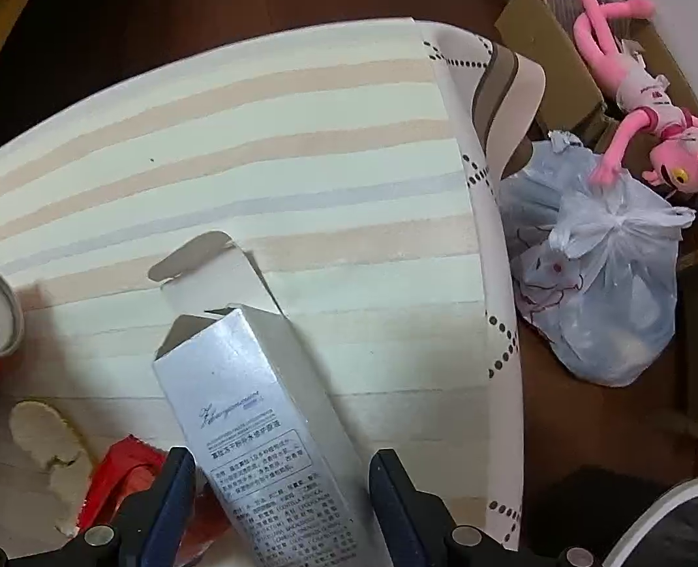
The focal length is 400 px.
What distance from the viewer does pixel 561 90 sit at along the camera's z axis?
1.572 ft

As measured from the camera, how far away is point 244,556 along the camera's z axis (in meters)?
0.121

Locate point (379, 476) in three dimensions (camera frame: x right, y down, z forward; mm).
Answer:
(9, 48, 94)

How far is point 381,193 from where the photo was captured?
14.7 cm

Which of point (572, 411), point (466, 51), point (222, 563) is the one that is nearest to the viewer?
point (222, 563)

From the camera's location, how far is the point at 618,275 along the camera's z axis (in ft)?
1.500

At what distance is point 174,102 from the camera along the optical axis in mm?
170

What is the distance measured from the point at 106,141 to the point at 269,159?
95mm

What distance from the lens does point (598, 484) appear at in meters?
0.435

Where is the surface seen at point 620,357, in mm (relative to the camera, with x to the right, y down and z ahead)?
(389, 81, 470)

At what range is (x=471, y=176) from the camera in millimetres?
146

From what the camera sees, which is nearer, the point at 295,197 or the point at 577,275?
the point at 295,197

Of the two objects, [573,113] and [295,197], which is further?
[573,113]

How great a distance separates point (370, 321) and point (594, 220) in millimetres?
408

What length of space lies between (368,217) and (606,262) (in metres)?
0.451

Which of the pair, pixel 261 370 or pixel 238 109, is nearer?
pixel 261 370

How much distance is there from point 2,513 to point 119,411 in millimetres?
118

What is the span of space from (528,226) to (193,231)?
429 millimetres

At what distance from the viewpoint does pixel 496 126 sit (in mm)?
226

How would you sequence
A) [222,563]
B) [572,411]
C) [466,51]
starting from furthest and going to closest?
[572,411]
[466,51]
[222,563]

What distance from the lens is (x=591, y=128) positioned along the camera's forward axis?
0.450 meters

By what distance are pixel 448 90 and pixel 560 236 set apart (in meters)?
0.264

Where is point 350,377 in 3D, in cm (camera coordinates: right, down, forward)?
(0.1, 3.1, 13.3)
